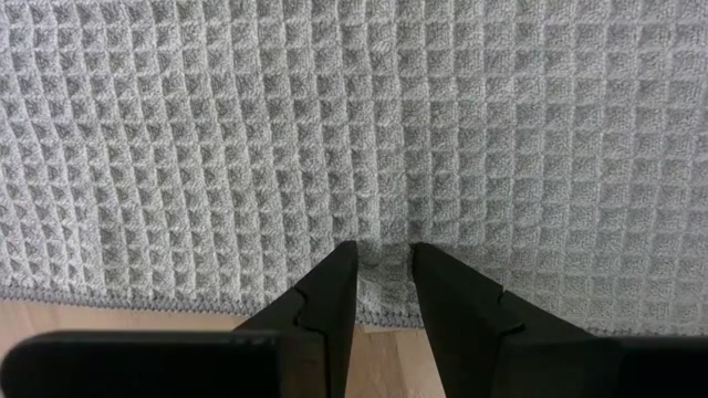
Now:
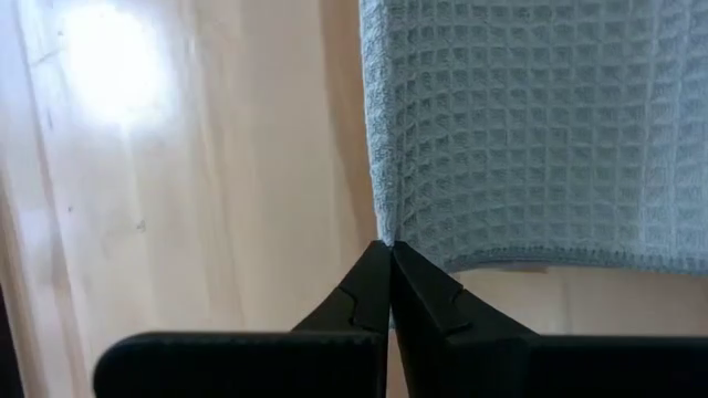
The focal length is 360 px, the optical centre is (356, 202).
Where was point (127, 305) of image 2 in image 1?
out of view
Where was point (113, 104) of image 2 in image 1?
out of view
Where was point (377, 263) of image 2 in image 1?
on the gripper
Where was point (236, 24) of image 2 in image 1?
out of view
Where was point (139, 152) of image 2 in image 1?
out of view
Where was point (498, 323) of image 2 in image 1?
on the gripper
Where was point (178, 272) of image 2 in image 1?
out of view
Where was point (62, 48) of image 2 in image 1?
out of view
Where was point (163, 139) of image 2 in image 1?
out of view
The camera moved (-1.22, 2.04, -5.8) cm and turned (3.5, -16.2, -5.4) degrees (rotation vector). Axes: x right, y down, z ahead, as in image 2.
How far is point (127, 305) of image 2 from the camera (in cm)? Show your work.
In image 1: out of view, so can't triangulate
Depth by eye ≈ 24.7 cm
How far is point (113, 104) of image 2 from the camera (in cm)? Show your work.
In image 1: out of view, so can't triangulate
Depth by eye ≈ 22.0 cm
